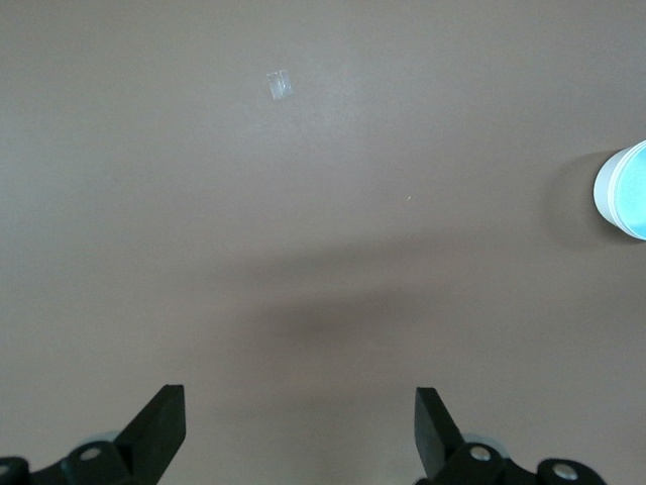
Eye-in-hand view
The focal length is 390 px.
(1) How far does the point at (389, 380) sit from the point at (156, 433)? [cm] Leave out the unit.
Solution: 44.6
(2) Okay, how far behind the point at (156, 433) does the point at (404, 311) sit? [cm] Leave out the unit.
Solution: 38.7
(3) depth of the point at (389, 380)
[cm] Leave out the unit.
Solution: 53.2
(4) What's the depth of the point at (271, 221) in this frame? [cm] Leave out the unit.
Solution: 49.1
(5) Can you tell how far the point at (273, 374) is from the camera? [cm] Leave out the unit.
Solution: 53.3
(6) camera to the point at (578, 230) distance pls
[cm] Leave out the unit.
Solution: 48.8
